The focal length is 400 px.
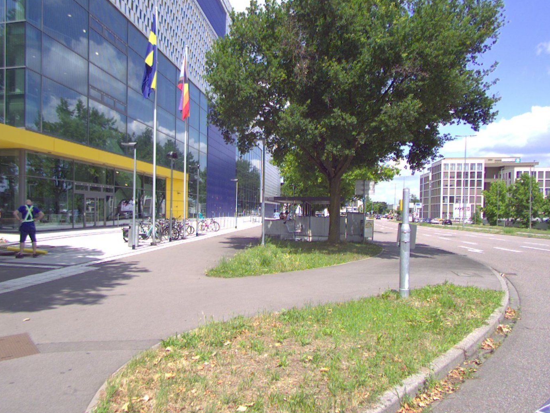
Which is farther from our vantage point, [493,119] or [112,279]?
[493,119]

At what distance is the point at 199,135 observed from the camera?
155 feet

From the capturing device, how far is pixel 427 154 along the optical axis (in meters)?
18.7

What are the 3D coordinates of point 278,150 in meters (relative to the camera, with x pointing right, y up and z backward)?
(0.10, 2.85, -21.44)

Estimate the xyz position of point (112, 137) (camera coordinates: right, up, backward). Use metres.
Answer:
(-19.48, 7.97, -46.19)

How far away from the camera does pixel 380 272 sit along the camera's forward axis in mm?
10235

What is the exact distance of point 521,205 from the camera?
82.9 m

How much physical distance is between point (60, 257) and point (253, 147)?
1156 centimetres

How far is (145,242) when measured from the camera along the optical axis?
1808 cm

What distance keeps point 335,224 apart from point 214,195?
1464 inches

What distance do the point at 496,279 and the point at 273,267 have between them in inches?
209

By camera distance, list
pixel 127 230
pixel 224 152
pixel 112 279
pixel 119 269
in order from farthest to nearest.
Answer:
pixel 224 152, pixel 127 230, pixel 119 269, pixel 112 279

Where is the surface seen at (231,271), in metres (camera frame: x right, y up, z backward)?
(-1.14, -1.63, -10.22)

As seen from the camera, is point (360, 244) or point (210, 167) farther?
point (210, 167)

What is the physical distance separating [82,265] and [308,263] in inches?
253

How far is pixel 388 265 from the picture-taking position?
37.5ft

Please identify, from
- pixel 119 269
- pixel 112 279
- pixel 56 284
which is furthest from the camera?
pixel 119 269

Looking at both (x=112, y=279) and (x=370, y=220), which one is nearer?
(x=112, y=279)

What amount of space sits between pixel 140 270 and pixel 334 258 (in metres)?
5.94

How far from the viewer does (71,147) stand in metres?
22.5

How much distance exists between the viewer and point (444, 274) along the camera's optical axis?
408 inches

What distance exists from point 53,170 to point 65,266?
41.1m

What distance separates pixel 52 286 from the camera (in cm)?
782
